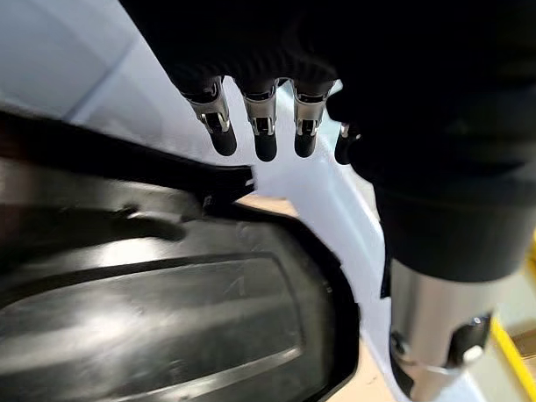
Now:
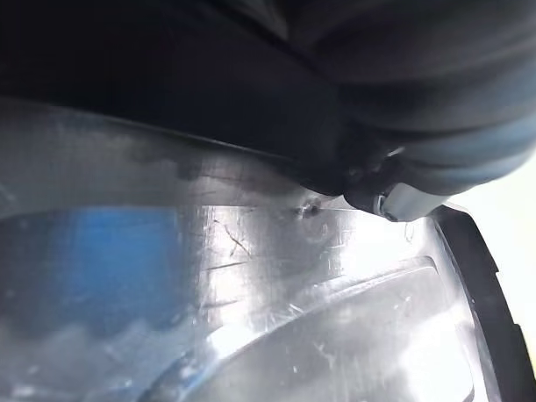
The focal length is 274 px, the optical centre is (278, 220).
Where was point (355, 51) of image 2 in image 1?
on the gripper
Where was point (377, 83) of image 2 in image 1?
on the gripper
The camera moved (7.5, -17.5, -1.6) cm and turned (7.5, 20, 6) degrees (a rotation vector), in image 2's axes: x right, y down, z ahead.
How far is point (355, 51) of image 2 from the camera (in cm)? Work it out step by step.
Match in image 1: it moves with the camera, so can't triangulate
Depth ≈ 5.6 cm
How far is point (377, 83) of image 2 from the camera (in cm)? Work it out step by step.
Match in image 1: it moves with the camera, so can't triangulate
Depth ≈ 6.0 cm
